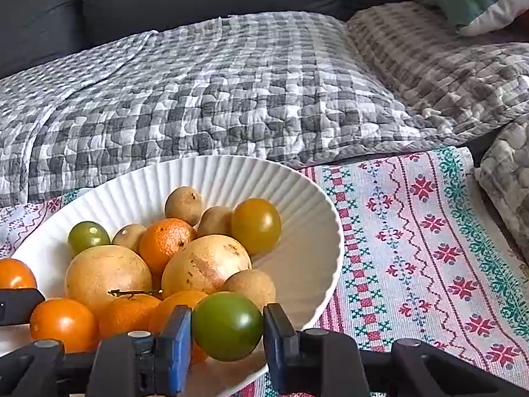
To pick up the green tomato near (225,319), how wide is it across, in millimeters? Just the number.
24
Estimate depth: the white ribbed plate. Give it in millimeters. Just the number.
209
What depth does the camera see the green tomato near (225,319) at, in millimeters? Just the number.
134
